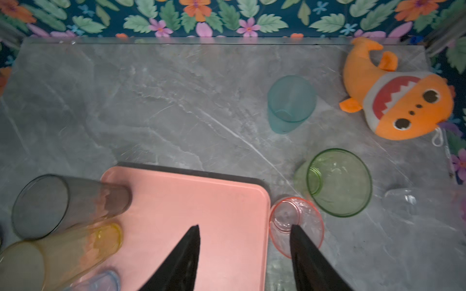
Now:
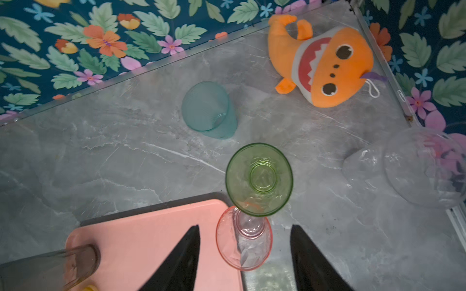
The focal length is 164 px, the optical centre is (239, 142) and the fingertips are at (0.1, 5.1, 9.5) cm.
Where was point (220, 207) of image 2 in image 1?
[259, 194]
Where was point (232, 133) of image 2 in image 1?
[289, 131]
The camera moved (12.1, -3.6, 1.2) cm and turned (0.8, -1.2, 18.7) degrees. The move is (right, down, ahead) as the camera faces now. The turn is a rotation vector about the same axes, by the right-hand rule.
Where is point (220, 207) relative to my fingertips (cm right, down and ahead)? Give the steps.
Match in image 1: (259, 194)
Lens distortion: small
With the camera's turn undone = (259, 194) rotated by (-0.8, 1.2, -18.7) degrees = (279, 187)
Shift in x = 279 − 220 = 59 px
Pixels from centre = 279 − 239 = 40 px
Depth = (focal length × move right − pixels from centre × move ahead) ÷ shift = (164 × 12.1 − 40 × 1.2) ÷ 59 = (1984.4 − 48) ÷ 59 = 1936.4 ÷ 59 = 32.8 cm
Right of the camera ≈ -4.0 cm
Down from the camera ≈ 12.2 cm
From the fingertips = (right, down, depth) − fingertips = (-4.0, 12.2, 32.8) − (0.1, 5.1, 9.5) = (-4.1, 7.1, 23.3) cm
Between the fingers? no
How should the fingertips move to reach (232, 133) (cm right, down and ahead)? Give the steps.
Match in image 1: (289, 131)
Lens distortion: small
With the camera's turn undone = (289, 131) rotated by (-0.8, 1.2, -18.7) degrees = (287, 117)
Shift in x = 287 − 232 = 55 px
Pixels from centre = 287 − 239 = 48 px
Depth = (focal length × move right − pixels from centre × move ahead) ÷ shift = (164 × 12.1 − 48 × 1.2) ÷ 55 = (1984.4 − 57.6) ÷ 55 = 1926.8 ÷ 55 = 35.0 cm
Right of the camera ≈ -1.6 cm
Down from the camera ≈ -1.7 cm
From the fingertips = (right, down, depth) − fingertips = (-1.6, -1.7, 35.0) − (0.1, 5.1, 9.5) = (-1.7, -6.8, 25.5) cm
Between the fingers? no
